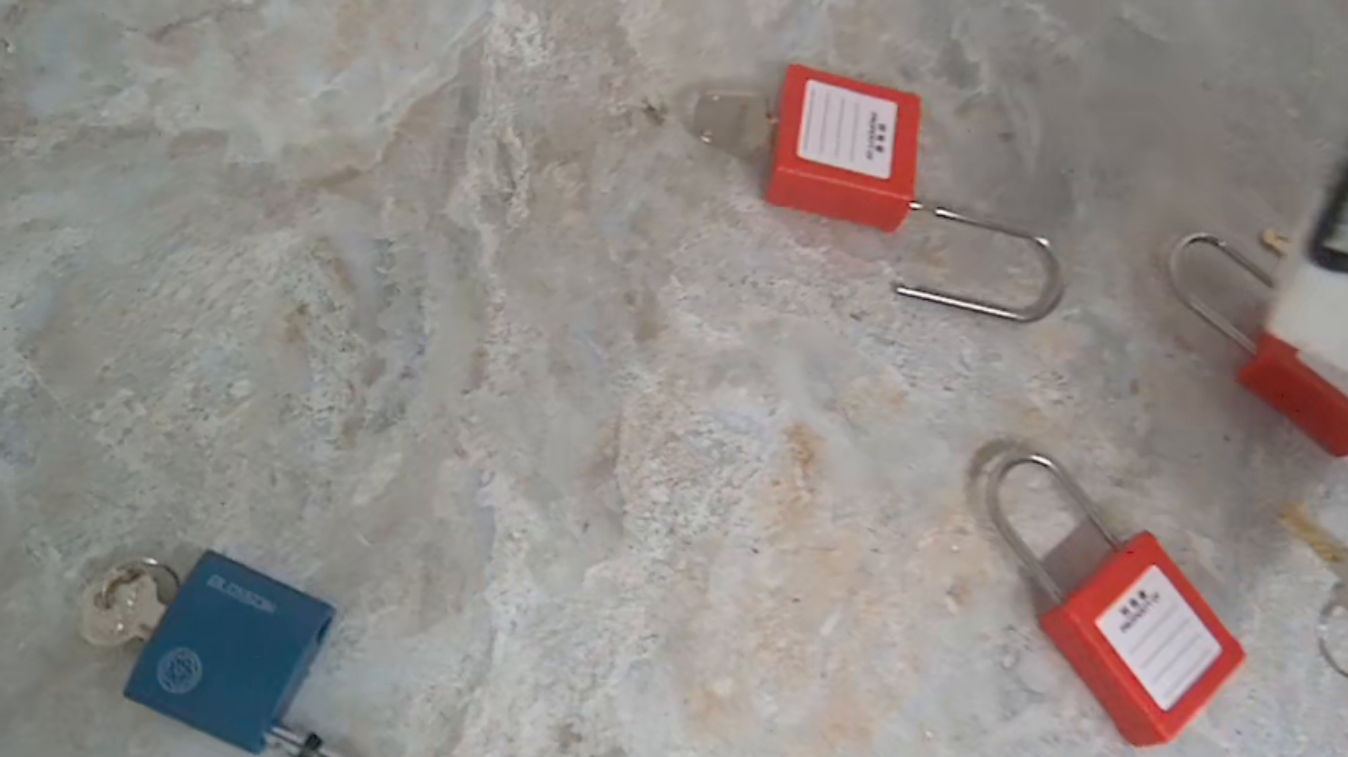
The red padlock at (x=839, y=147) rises 0.02 m from the table.
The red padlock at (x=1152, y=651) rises 0.02 m from the table.
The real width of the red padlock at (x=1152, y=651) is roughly 0.04 m.
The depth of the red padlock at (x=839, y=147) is 0.34 m.
